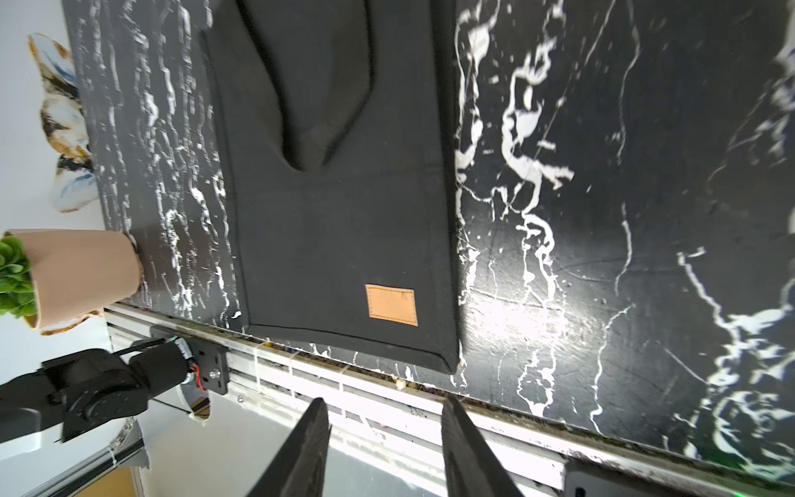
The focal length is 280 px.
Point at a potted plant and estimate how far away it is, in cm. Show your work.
Position in the image: (67, 271)
Endpoints: (70, 230), (70, 317)
Size in pixels = 317 - 230 = 87 px
True size ≈ 12.2 cm
Depth = focal length × true size / size in pixels = 280 × 12.2 / 87 = 39.3 cm
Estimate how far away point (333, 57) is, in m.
0.242
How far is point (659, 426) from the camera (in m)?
0.180
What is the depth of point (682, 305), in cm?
16.5
